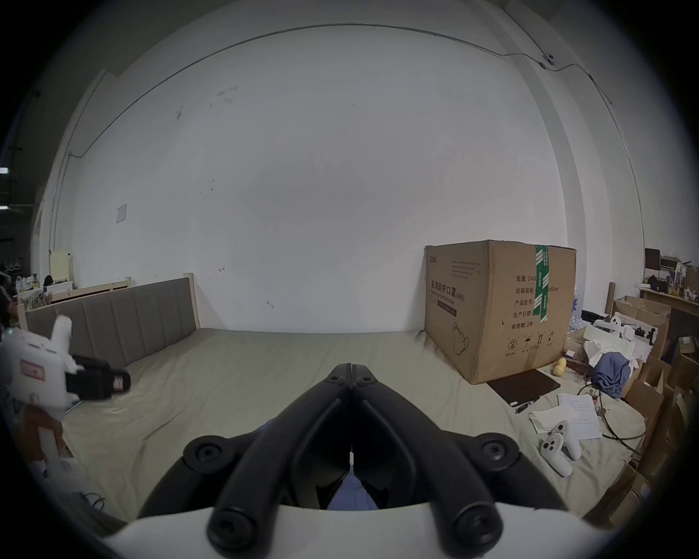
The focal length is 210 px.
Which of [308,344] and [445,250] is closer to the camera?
[445,250]

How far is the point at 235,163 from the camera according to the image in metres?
1.098

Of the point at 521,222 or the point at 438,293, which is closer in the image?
the point at 438,293

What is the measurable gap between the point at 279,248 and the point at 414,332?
36.56 inches

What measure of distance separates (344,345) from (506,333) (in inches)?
28.73

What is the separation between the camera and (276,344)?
3.291 feet

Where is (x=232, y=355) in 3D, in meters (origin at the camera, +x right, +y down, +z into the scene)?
(-0.555, 0.358, 0.844)

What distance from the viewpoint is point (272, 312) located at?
120.3 cm

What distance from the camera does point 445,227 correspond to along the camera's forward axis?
3.688 feet

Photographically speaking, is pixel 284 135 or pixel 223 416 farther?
pixel 284 135

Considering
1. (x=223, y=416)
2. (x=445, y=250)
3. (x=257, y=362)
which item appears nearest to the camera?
(x=223, y=416)

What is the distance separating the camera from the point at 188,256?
1.172m

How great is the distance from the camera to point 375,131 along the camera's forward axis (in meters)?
1.062

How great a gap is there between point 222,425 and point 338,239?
1.012 meters

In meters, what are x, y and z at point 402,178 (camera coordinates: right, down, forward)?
(0.309, -0.594, 1.096)

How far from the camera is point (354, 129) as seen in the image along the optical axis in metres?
1.064

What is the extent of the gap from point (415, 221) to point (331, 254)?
517mm

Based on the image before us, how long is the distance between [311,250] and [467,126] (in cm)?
137.6

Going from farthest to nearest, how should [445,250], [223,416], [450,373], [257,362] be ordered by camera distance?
[445,250] → [257,362] → [450,373] → [223,416]

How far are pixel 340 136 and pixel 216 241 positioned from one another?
102.9 cm

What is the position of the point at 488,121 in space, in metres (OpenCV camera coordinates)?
(1.035, -1.186, 1.006)

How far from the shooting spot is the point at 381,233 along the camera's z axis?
3.734 feet

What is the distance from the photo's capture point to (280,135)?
1.076m
